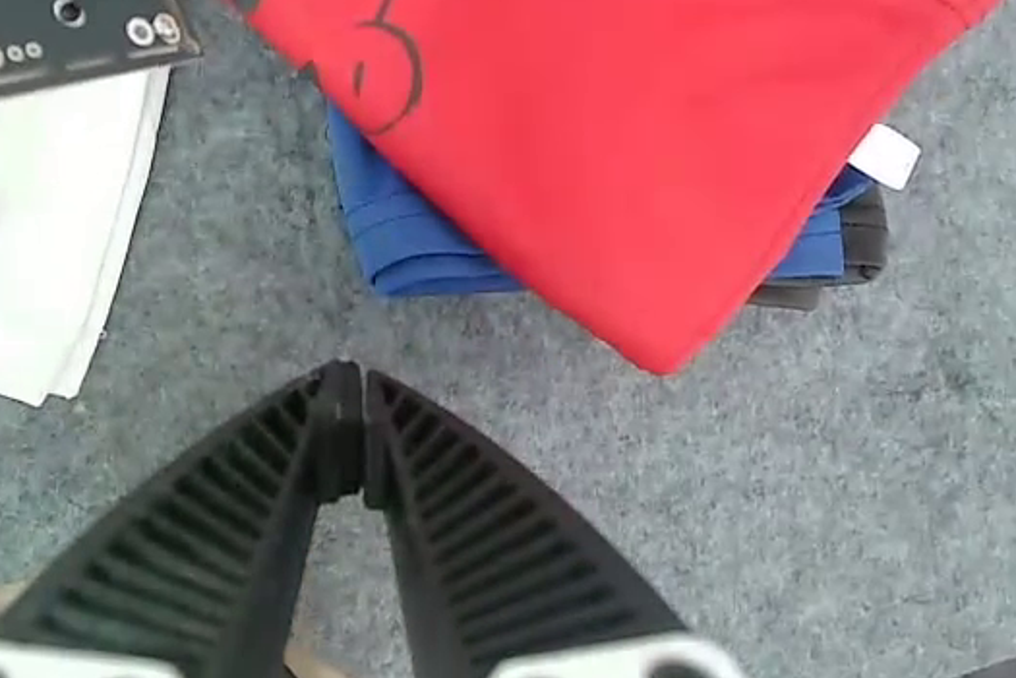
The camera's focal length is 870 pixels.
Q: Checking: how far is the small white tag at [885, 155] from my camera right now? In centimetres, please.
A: 22.6 cm
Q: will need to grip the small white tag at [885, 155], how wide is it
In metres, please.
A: 0.016 m
